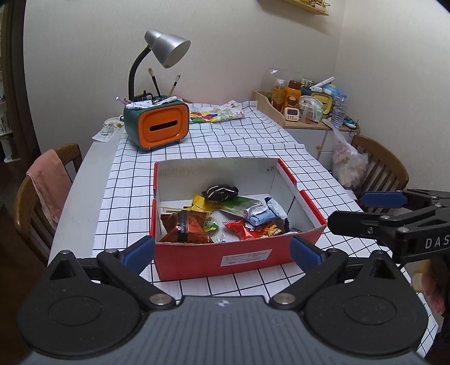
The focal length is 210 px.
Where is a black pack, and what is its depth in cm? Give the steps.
Pixel: (222, 192)
Edge pixels: (204, 197), (238, 189)
Span in the image = √((238 - 204)² + (197 - 189)²) = 35 px
Real span ≈ 7.4 cm
Distance from the camera = focal length · real span / span in the image = 210 · 7.4 / 35 = 44.4 cm
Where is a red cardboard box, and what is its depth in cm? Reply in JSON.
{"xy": [239, 260], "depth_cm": 31.8}
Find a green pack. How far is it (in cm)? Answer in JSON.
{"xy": [239, 205], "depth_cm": 42.0}
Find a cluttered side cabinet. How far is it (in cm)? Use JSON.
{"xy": [309, 104], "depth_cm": 92.7}
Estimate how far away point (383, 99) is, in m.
0.84
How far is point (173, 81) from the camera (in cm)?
94.3
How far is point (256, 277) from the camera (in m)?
0.35
